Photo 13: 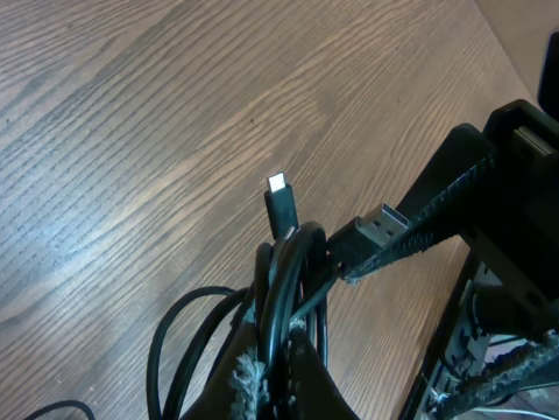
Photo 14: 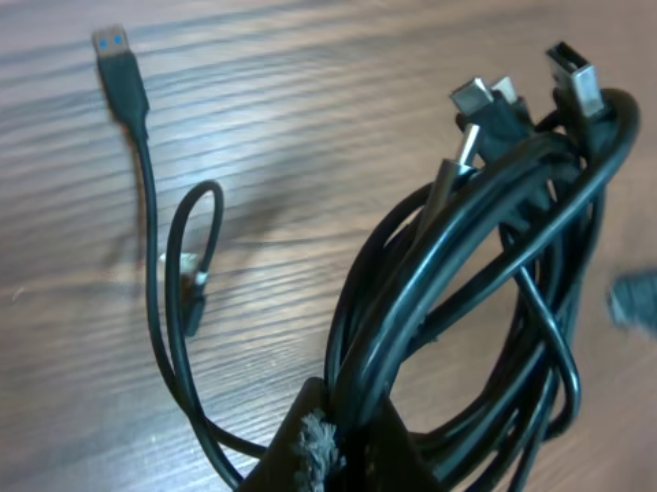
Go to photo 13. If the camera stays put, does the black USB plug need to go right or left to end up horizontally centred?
Left.
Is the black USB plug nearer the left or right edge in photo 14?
Left.
